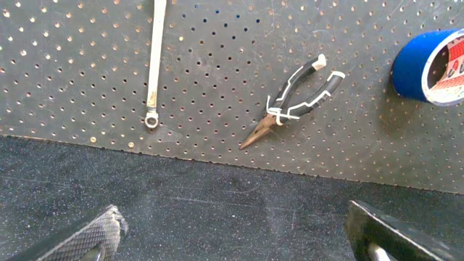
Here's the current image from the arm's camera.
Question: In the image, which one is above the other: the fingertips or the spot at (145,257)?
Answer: The fingertips.

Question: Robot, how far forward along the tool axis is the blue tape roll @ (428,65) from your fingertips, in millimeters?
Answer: 228 mm.

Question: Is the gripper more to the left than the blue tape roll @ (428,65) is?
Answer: Yes.

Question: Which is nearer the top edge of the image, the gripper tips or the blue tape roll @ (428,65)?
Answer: The blue tape roll @ (428,65).

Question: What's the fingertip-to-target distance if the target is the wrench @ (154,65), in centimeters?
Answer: 24.6 cm.

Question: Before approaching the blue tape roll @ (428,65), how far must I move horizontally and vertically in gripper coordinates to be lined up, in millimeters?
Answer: 226 mm right, 20 mm up.

